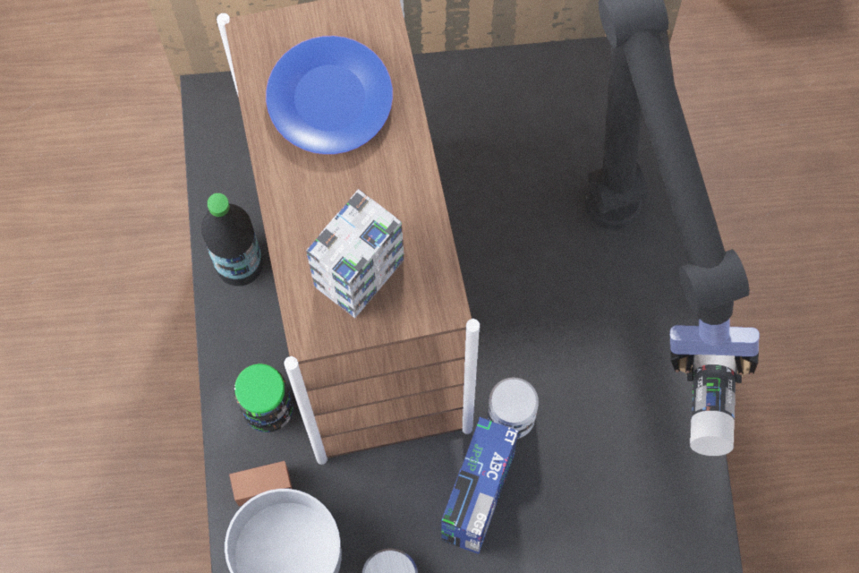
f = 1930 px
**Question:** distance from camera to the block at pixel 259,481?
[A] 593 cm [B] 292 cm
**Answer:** [B]

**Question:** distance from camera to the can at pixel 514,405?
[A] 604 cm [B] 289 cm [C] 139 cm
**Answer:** [B]

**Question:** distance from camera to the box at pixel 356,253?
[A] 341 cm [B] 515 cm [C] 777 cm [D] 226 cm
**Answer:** [D]

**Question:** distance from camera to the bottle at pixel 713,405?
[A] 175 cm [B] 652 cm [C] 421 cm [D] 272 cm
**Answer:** [D]

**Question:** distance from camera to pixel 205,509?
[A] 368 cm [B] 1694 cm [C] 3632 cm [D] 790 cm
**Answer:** [A]

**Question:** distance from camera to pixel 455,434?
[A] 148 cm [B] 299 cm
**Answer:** [B]

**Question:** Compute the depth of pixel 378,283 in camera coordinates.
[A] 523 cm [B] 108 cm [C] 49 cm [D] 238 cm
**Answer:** [D]

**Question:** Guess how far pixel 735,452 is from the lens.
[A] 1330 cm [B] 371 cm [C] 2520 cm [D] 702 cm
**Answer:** [B]

